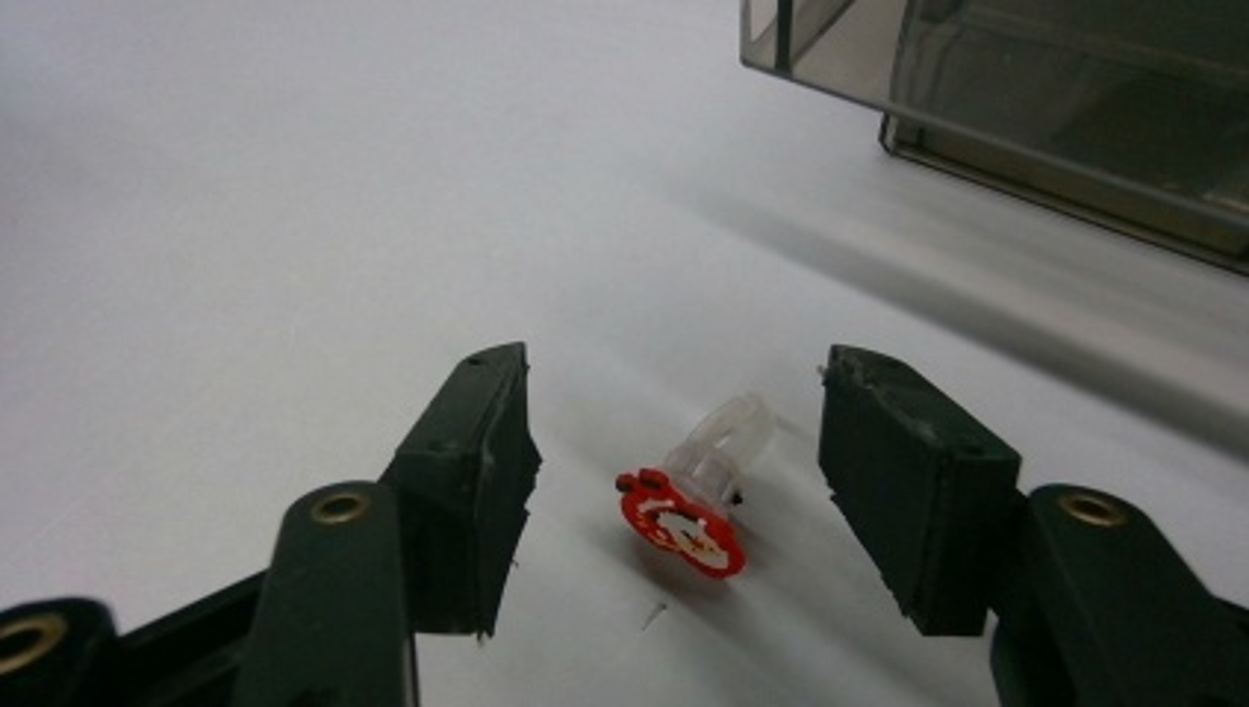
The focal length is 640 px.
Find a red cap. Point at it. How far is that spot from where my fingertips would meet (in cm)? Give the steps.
Where the fingertips would meet: at (674, 390), depth ~ 11.2 cm
Red cap: at (673, 522), depth ~ 11.1 cm
Ahead = object depth - fingertip depth = 11.1 - 11.2 = -0.1 cm
Right of the fingertips ~ 0.0 cm
Down from the fingertips ~ 2.3 cm
Total distance = sqrt(ahead**2 + right**2 + down**2) = sqrt((-0.1)**2 + 0.0**2 + 2.3**2) = 2.3 cm
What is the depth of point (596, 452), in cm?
13.8
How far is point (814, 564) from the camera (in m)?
0.12
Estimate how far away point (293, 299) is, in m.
0.18
